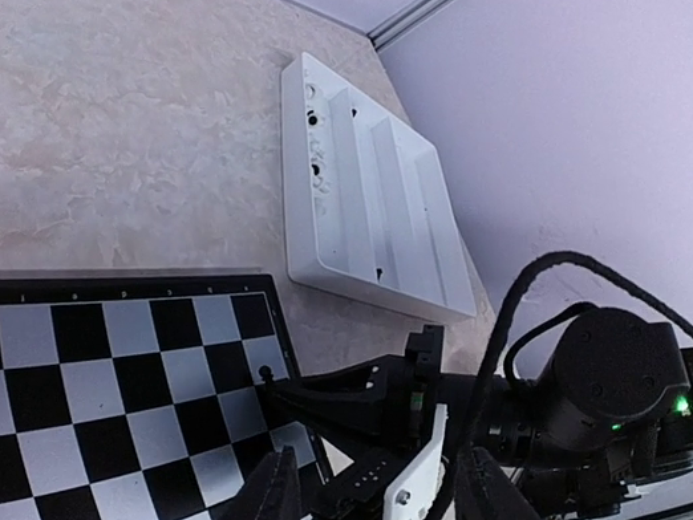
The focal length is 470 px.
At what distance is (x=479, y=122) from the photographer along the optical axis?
74.3 cm

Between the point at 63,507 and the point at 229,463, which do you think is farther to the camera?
the point at 229,463

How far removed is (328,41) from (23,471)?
62.8 centimetres

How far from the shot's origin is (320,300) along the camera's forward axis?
409mm

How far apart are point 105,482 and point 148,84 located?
0.298 metres

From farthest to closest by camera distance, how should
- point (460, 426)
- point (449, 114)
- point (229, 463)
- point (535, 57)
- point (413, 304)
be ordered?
point (449, 114) → point (535, 57) → point (413, 304) → point (229, 463) → point (460, 426)

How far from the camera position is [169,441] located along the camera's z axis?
0.239 m

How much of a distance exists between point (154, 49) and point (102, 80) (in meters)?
0.074

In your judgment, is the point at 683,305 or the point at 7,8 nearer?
the point at 7,8

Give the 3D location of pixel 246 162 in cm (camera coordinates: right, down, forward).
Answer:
(-8.9, -8.6, 40.4)

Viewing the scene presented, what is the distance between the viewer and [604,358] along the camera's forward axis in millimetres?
194

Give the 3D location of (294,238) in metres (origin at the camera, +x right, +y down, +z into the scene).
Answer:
(-0.044, -0.018, 0.396)

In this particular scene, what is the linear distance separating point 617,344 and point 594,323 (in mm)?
16

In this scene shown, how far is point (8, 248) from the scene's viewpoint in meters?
0.221

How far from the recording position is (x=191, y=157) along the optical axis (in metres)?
0.357

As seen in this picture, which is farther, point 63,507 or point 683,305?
point 683,305

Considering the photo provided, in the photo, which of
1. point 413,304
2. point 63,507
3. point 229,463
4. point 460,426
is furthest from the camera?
point 413,304

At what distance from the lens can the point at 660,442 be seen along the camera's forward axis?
21.5 cm

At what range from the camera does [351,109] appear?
521mm

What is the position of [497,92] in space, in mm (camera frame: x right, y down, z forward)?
(249, -278, 717)

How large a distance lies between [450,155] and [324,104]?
0.324 metres

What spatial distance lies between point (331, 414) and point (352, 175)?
0.290 meters

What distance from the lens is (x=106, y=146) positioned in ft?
0.975
